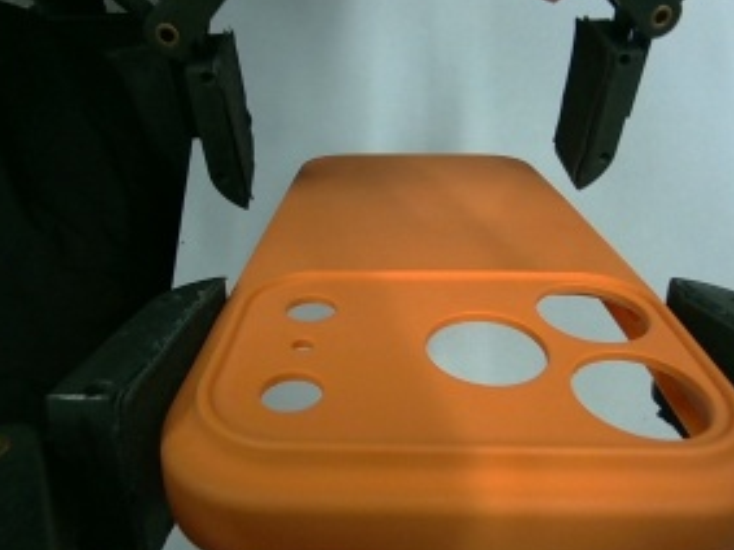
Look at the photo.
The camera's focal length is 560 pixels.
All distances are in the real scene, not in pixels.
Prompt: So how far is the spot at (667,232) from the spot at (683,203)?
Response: 1.7 centimetres.

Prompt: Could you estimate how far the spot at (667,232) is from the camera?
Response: 24.9 centimetres.

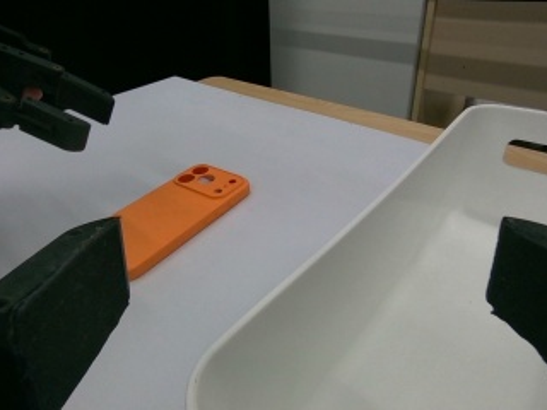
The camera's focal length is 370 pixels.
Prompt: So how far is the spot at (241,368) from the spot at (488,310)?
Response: 17.6 centimetres.

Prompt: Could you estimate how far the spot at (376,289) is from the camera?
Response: 21.9 centimetres.

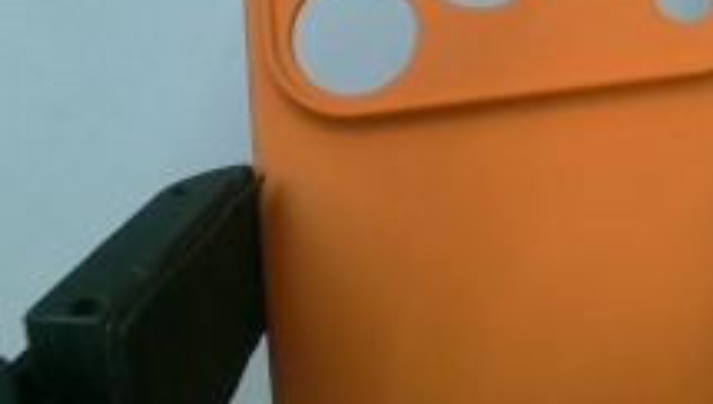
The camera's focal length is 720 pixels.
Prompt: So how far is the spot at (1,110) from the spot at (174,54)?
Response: 7.3 centimetres.

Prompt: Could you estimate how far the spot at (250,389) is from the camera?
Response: 21.3 centimetres.

